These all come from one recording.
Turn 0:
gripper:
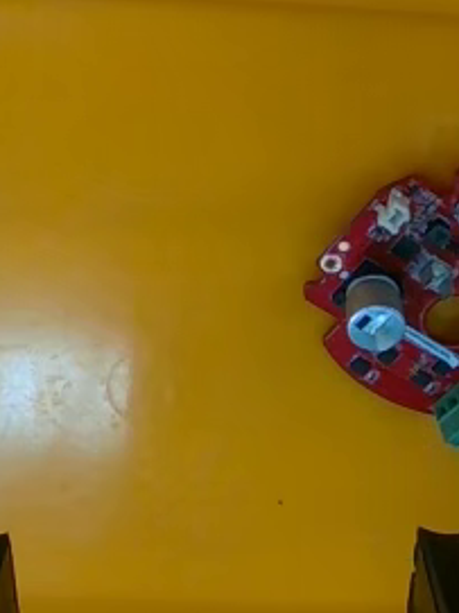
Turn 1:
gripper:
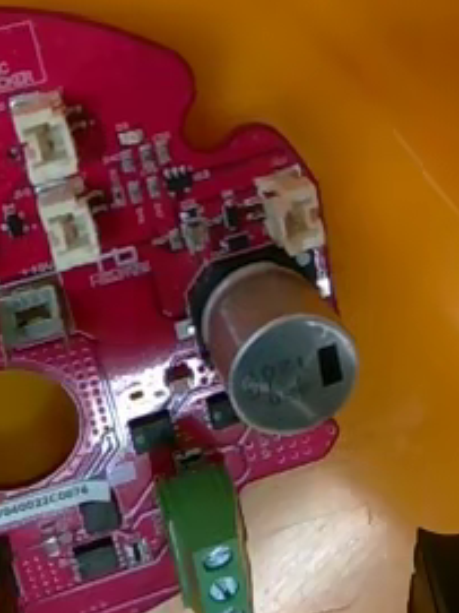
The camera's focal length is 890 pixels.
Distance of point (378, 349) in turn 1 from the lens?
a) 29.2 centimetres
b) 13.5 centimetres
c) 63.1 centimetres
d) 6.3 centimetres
b)
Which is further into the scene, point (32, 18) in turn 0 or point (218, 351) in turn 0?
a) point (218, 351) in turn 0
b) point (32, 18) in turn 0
a)
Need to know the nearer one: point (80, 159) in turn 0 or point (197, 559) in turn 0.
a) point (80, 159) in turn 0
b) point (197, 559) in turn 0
a)
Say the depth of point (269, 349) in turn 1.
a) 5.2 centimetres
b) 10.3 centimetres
b)
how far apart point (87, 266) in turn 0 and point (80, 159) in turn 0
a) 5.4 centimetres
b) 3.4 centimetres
b)
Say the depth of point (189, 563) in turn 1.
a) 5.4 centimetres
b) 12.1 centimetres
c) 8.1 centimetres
b)
